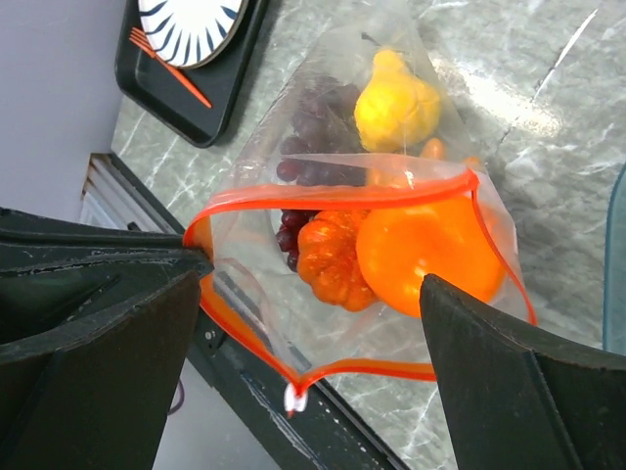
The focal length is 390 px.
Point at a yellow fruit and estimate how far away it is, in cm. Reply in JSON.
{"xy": [396, 108], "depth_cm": 28.3}
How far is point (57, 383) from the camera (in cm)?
7.1
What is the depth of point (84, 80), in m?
0.552
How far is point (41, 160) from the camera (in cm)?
58.1
